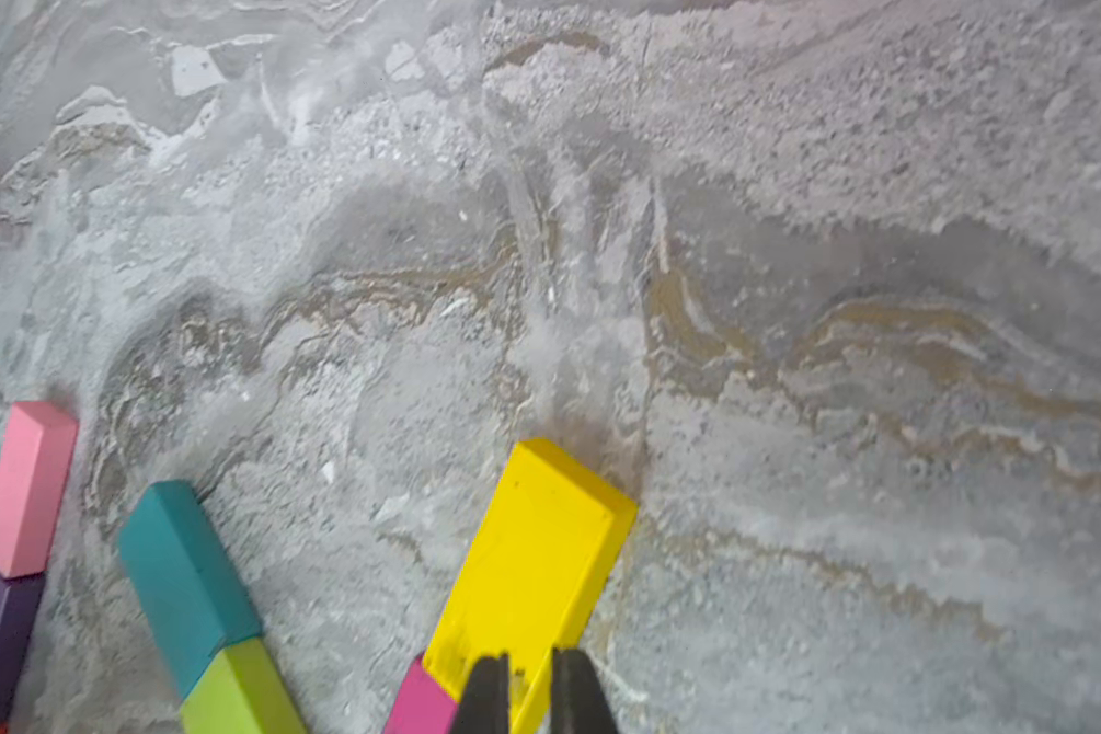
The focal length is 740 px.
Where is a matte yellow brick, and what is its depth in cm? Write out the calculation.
Position in the image: (536, 553)
Endpoints: (464, 563), (590, 619)
Apparent size = √((590 − 464)² + (619 − 563)²) = 138 px
Physical size ≈ 3.3 cm
Depth = focal length × physical size / apparent size = 740 × 3.3 / 138 = 17.7 cm
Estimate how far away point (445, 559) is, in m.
0.205
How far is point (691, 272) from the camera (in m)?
0.177
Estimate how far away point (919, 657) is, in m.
0.145
